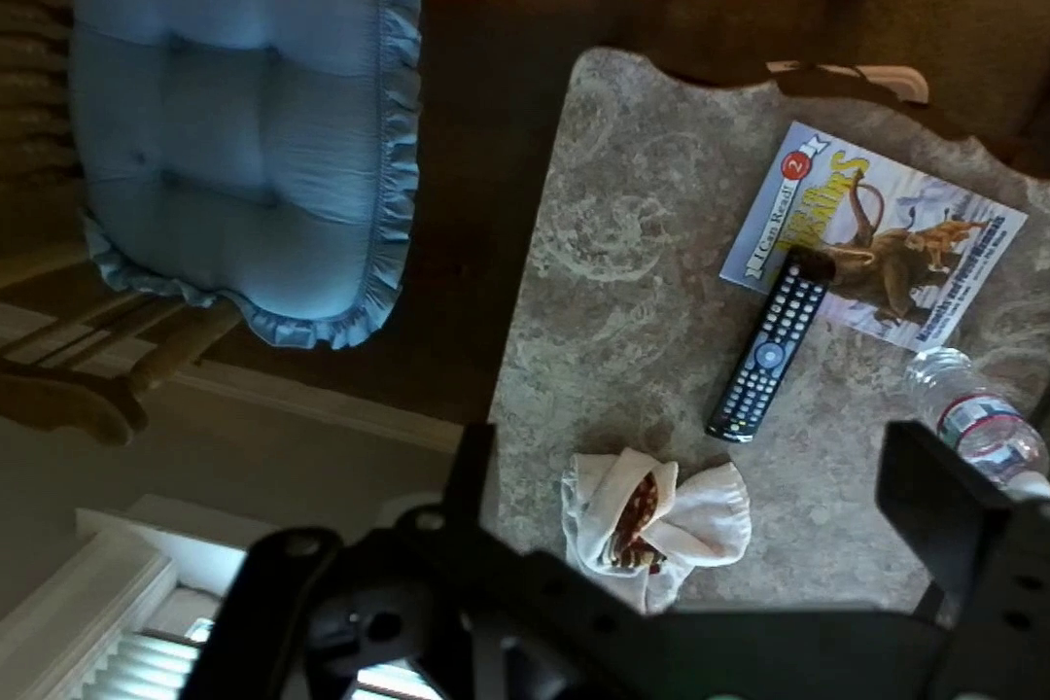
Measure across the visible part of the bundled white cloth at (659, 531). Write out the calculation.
True span ~ 20.5 cm
Edges: (562, 531), (752, 531)
Span in pixels = 752 - 562 = 190 px
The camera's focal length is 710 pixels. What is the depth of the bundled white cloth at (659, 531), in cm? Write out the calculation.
Distance = focal length * true span / span in pixels = 710 * 20.5 / 190 = 76.6 cm
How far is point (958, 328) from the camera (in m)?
0.681
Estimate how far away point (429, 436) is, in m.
1.402
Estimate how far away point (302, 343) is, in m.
0.917
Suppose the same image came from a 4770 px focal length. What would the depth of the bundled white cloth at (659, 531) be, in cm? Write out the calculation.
Distance = focal length * true span / span in pixels = 4770 * 20.5 / 190 = 514.7 cm
